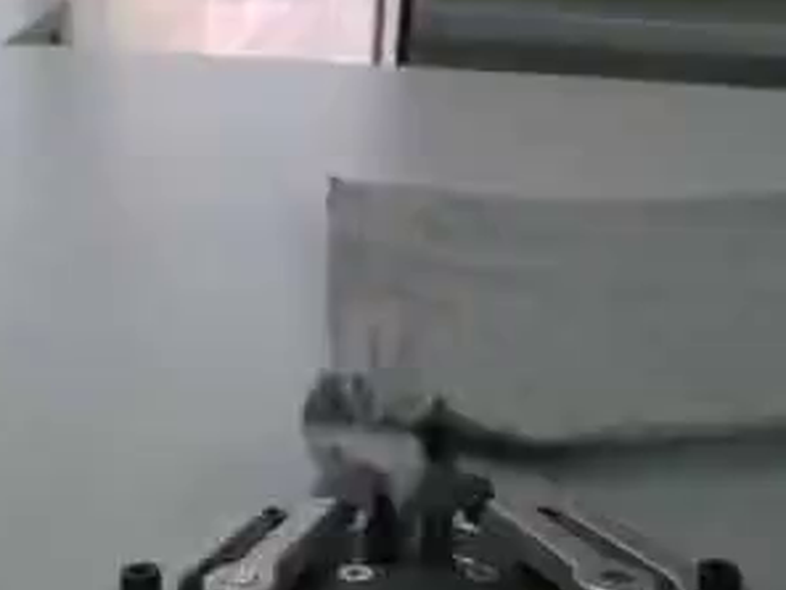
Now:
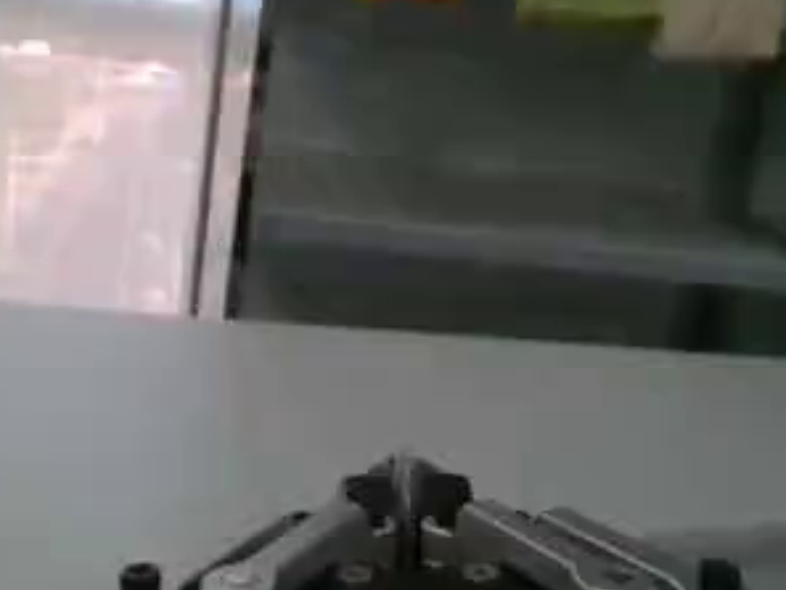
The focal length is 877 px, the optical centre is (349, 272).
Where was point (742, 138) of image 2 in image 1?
out of view
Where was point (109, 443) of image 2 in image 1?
[285, 124]
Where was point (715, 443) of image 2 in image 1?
[760, 140]
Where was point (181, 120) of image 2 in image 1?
out of view
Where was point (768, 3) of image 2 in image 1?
out of view
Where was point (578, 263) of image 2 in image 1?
[729, 47]
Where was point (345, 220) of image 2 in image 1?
[500, 15]
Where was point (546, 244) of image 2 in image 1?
[697, 30]
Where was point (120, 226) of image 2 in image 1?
[308, 44]
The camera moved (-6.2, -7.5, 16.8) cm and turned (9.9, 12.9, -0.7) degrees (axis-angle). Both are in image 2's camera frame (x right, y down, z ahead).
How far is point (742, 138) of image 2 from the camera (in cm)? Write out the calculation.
Match in image 1: out of view, so can't triangulate
Estimated depth ≈ 155.8 cm
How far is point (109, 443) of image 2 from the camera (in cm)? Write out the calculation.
Match in image 1: (285, 124)
Lens distortion: small
Without the rotation = (285, 124) rotated by (-9.9, -12.9, 0.7) degrees = (83, 273)
Parallax in y = 273 - 443 = -170 px
Pixels from centre = 273 - 272 = 1 px
Depth = (focal length * move down - pixels from centre * move ahead) / parallax = (877 * (-7.5) - 1 * 16.8) / (-170) = (-6577.5 - 16.8) / (-170) = -6594.3 / (-170) = 38.8 cm
